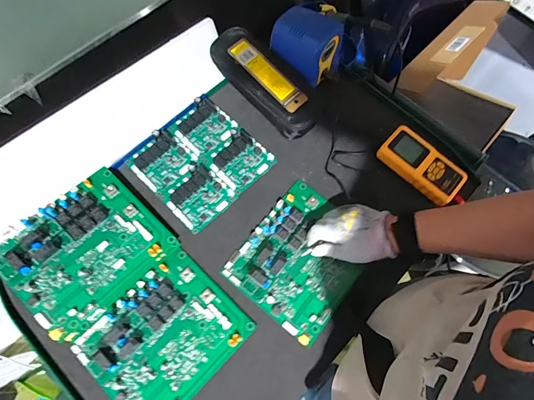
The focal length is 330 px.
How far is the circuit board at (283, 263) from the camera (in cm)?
50.9
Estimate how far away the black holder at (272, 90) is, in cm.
59.2
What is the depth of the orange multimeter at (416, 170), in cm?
56.0
